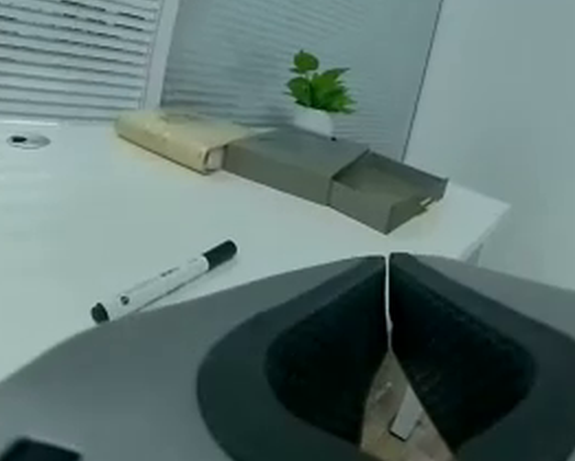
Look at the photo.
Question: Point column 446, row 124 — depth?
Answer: 1265 millimeters.

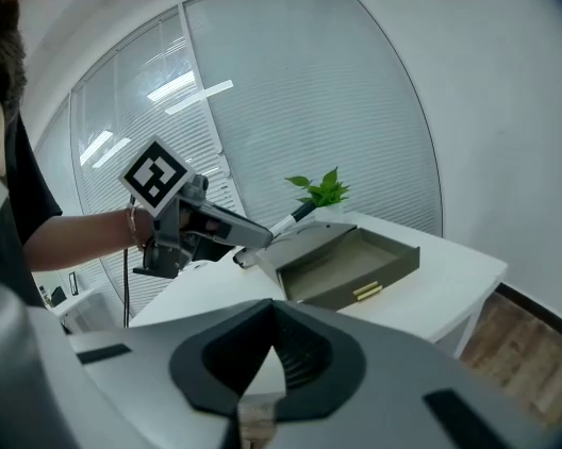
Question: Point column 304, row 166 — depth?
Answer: 671 millimeters.

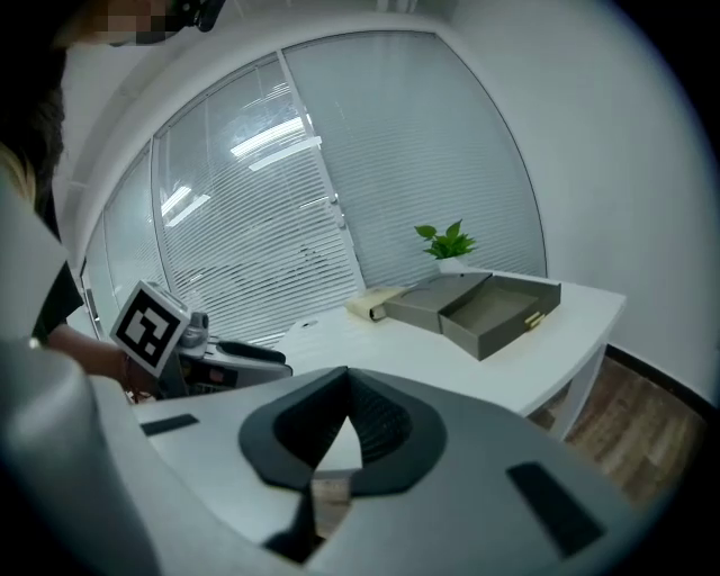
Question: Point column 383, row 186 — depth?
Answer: 644 millimeters.

